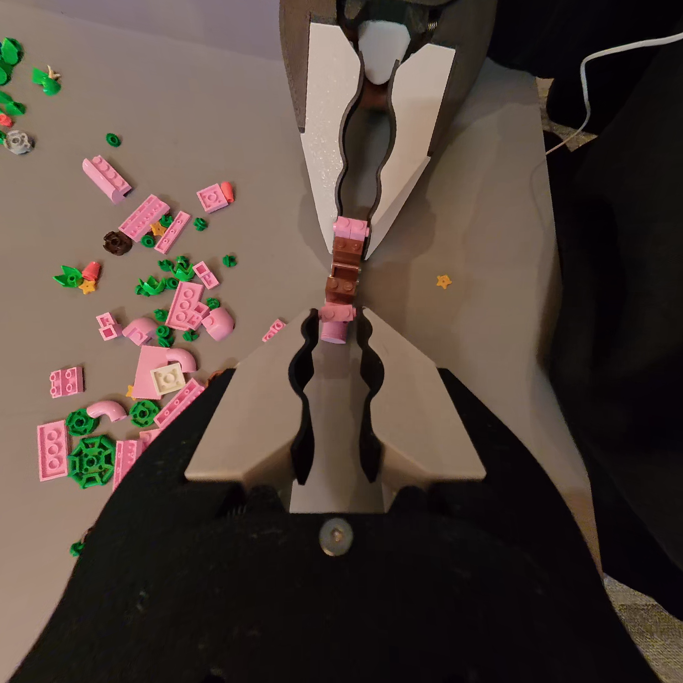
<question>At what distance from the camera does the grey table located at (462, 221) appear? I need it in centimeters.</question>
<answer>20.4 cm</answer>
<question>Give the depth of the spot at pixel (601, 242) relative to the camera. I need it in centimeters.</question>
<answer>16.9 cm</answer>
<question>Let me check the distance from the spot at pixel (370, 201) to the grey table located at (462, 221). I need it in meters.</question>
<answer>0.067 m</answer>
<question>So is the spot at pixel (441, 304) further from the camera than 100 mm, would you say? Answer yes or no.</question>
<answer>yes</answer>
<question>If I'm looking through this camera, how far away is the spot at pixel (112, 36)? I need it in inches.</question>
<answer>8.7 in</answer>
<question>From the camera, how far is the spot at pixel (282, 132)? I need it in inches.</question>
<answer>8.4 in</answer>
